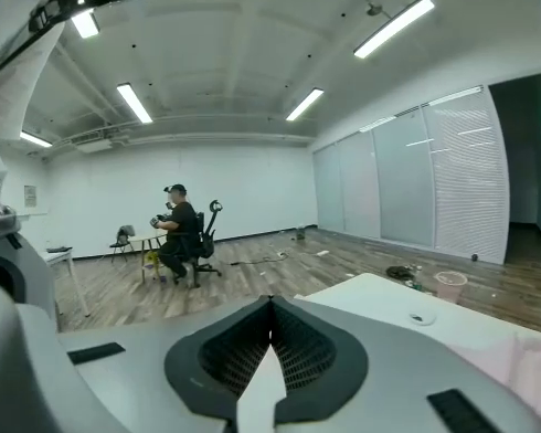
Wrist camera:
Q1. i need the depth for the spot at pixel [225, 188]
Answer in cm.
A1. 422.7 cm

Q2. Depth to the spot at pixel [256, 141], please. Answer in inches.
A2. 173.2 in

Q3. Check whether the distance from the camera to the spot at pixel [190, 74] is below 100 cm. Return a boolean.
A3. false

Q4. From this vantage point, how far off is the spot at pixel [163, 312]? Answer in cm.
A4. 139.4 cm

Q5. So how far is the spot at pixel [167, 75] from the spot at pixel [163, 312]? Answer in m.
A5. 3.771 m

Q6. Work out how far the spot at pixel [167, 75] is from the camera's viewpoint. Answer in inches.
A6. 87.7 in

